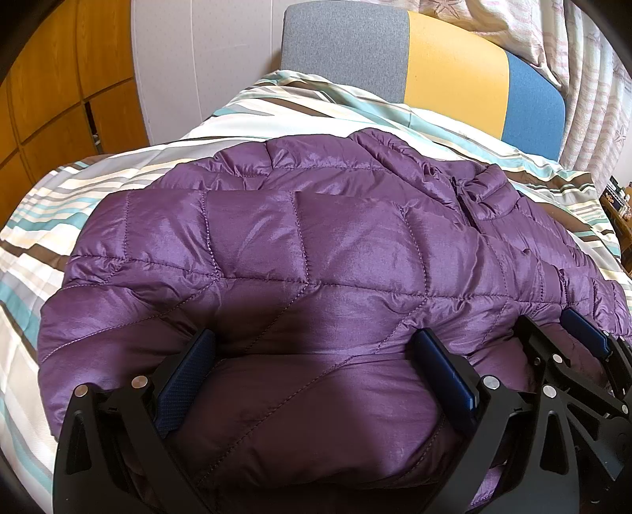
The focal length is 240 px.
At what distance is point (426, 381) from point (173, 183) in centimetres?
18.7

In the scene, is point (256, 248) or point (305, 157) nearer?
point (256, 248)

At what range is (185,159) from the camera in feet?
0.699

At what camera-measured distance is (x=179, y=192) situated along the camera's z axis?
132mm

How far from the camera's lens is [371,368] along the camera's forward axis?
0.310 feet

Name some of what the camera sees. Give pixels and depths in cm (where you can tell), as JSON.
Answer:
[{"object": "small shelf", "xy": [623, 229]}, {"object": "purple quilted puffer jacket", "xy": [316, 237], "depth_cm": 11.2}]

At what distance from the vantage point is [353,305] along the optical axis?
3.95 inches

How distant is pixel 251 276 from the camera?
0.108 meters

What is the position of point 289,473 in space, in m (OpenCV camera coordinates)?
(-0.008, 0.064, 0.055)

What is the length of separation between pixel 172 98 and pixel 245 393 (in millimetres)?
1440

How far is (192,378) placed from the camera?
81 mm

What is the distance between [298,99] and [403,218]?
0.480 m

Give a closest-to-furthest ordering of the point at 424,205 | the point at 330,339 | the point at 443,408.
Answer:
the point at 443,408
the point at 330,339
the point at 424,205

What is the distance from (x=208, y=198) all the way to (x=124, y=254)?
59 mm

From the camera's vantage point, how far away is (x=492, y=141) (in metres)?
0.572

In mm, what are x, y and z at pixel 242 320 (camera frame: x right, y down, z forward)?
(-33, 25, 104)

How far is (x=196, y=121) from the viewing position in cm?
100.7

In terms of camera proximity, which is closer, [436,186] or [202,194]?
[202,194]
